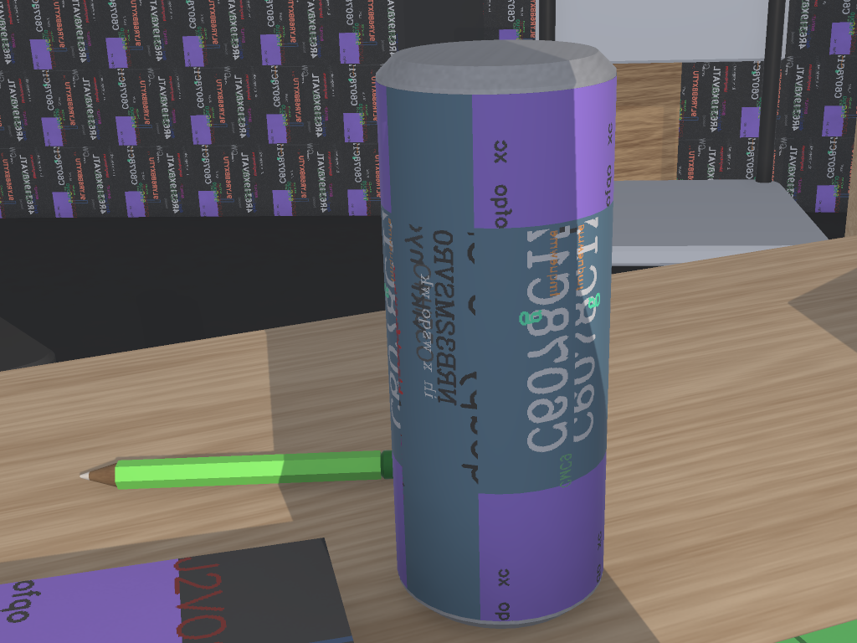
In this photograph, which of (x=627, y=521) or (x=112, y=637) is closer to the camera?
(x=112, y=637)

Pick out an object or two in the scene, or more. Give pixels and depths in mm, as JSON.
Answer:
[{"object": "pencil", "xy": [245, 470], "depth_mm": 344}]

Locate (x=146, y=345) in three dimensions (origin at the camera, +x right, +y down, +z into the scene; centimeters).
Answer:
(-64.9, 5.5, 261.9)

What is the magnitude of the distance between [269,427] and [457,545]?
0.444 feet

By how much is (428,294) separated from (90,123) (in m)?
3.59

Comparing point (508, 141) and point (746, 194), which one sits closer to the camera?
point (508, 141)

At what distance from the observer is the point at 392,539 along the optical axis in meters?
0.32

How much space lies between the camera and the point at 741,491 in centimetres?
33.5

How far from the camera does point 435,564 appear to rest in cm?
27.1

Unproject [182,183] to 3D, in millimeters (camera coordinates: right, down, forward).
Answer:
(-788, -442, 3658)

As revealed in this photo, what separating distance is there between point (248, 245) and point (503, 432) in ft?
10.38

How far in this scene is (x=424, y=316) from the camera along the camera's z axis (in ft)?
0.82

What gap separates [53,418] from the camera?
398mm

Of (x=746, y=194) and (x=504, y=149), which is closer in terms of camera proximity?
(x=504, y=149)

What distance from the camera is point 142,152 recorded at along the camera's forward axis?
363.3cm

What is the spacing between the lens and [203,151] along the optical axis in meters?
3.62

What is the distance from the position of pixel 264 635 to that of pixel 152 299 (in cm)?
276.5

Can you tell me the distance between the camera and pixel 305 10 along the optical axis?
11.272ft
